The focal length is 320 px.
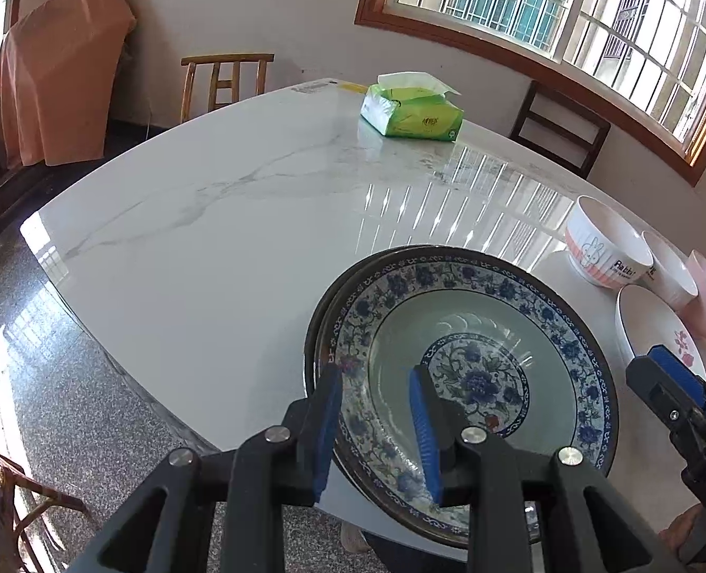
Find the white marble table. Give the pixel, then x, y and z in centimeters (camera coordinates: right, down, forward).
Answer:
[222, 239], at (-10.4, -3.7, 24.0)

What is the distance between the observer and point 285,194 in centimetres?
29.2

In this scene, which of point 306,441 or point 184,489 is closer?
point 184,489

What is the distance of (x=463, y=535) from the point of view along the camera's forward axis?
10.0 centimetres

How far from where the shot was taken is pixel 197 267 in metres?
0.217

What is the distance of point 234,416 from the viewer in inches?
6.08

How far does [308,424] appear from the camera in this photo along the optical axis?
3.28 inches

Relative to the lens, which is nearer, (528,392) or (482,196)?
(528,392)

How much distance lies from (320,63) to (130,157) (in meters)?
1.104

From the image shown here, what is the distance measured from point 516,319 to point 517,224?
17.1 cm

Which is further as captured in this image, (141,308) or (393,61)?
(393,61)

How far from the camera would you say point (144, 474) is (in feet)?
2.061

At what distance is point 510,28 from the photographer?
2.830ft

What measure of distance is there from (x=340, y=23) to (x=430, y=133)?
971 mm

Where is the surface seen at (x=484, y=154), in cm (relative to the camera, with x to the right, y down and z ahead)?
(21.4, -21.9, 47.0)

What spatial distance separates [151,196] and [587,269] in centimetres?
44.7

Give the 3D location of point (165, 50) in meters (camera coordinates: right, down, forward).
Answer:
(-1.092, -1.331, 1.231)

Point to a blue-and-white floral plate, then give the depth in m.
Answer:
[484, 344], 0.196 m

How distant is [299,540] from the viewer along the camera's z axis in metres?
0.604

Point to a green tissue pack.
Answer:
(411,113)
